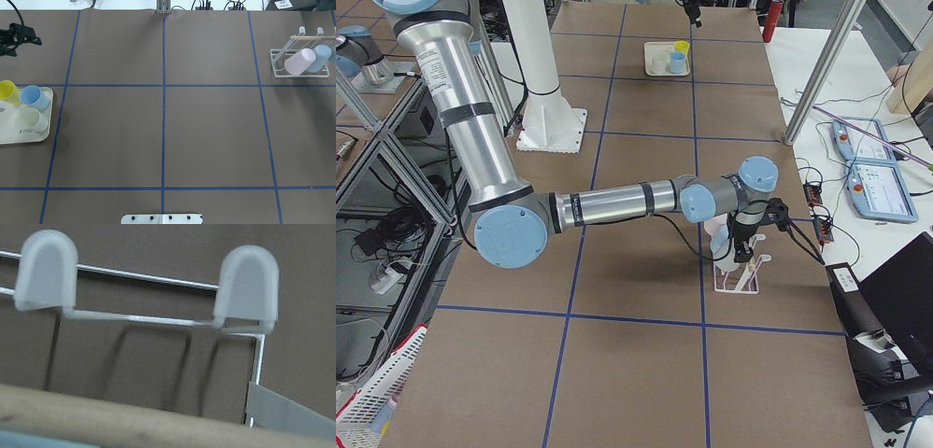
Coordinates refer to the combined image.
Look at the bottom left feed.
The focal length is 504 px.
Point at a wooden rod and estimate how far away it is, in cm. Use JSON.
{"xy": [68, 421], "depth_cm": 14.8}
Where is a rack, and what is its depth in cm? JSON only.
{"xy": [45, 269], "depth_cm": 16.8}
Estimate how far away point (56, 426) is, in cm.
14.8
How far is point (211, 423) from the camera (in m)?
0.152
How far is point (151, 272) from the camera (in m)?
0.326
